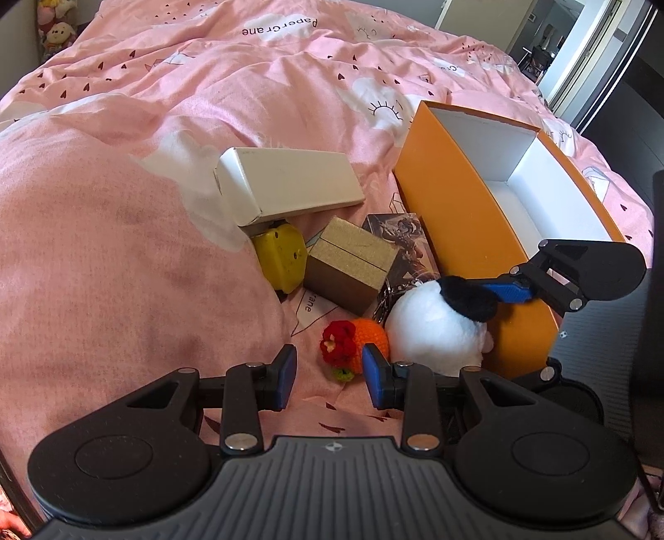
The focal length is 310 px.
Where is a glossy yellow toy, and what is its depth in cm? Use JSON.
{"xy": [279, 260], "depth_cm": 23.2}
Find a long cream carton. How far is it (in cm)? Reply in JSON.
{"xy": [286, 184], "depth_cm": 23.5}
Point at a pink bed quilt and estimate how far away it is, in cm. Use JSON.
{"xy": [125, 249], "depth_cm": 12.4}
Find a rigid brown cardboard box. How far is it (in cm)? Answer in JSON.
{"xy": [350, 266], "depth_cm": 22.6}
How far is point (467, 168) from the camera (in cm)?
24.0
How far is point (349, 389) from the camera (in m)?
0.23
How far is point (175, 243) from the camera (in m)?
0.15
